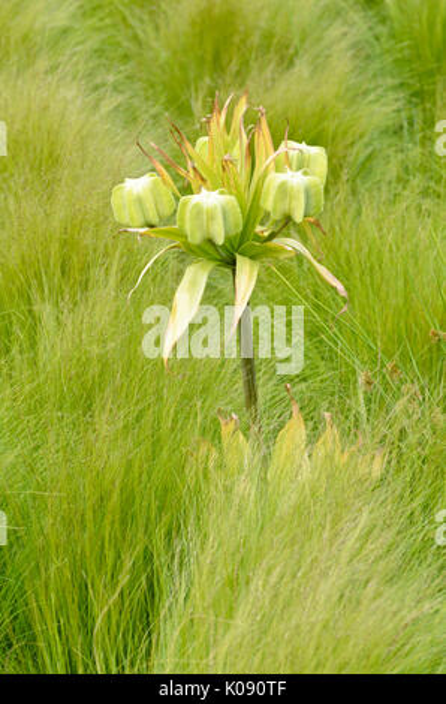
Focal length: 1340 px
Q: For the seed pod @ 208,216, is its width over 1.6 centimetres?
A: yes
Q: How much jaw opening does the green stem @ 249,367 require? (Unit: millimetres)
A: 7 millimetres
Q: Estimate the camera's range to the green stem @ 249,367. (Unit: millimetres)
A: 651 millimetres
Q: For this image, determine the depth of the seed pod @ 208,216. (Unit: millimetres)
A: 586 millimetres
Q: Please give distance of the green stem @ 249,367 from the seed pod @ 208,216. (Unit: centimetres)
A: 9.5 centimetres
